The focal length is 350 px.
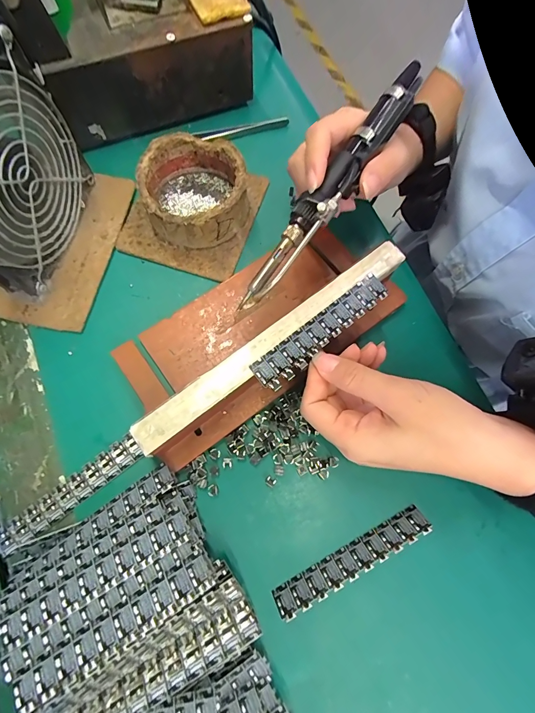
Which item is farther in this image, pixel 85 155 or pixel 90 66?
pixel 85 155

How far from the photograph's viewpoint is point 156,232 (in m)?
0.294

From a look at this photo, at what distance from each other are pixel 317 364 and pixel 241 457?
0.273 feet

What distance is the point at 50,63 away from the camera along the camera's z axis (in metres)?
0.254

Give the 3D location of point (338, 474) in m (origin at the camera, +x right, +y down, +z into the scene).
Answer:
(0.050, 0.082, 0.244)

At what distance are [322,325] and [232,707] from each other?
0.222 m

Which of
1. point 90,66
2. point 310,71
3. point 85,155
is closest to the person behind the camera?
point 90,66

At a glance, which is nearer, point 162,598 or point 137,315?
point 162,598

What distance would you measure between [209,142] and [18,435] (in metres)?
0.263

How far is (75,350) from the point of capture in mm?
265

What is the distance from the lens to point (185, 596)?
0.611 feet

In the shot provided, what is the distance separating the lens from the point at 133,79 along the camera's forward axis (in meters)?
0.280

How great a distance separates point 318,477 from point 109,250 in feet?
0.796

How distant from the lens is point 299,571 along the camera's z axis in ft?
0.742

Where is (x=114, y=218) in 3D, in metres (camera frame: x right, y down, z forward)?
(-0.129, -0.117, 0.296)

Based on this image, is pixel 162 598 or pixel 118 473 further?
pixel 118 473

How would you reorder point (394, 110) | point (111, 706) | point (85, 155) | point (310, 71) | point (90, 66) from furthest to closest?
point (310, 71) → point (85, 155) → point (90, 66) → point (394, 110) → point (111, 706)

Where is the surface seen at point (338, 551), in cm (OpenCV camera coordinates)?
(4.7, 12.8, 23.0)

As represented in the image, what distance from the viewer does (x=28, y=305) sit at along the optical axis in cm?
27.0

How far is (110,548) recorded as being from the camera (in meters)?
0.201

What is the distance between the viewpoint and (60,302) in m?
0.274

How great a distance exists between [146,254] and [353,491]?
24.3 centimetres

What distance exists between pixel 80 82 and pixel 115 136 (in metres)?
0.052
